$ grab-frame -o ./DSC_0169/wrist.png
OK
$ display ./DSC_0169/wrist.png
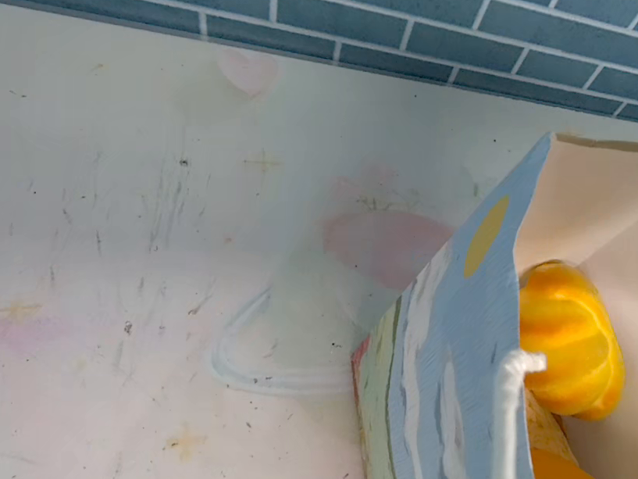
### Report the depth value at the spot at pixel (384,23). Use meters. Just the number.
0.515

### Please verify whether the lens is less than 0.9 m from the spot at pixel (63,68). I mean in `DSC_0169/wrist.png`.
Yes.

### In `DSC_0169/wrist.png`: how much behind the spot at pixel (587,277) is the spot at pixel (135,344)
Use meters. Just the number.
0.156

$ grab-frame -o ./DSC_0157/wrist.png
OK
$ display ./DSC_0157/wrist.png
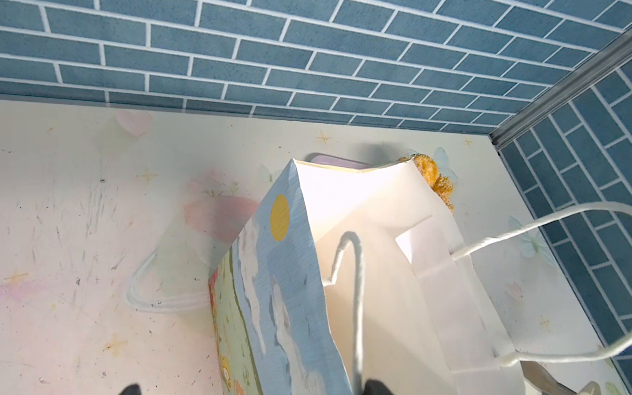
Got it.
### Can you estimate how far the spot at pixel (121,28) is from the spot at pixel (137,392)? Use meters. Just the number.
0.452

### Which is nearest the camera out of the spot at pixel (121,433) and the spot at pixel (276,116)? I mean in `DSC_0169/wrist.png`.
spot at pixel (121,433)

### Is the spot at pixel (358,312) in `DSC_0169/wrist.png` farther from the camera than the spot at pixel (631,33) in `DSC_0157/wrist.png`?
No.

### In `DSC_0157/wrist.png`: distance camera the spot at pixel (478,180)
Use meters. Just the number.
0.798

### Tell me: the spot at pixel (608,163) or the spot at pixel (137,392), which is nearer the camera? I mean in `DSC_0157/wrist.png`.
spot at pixel (137,392)

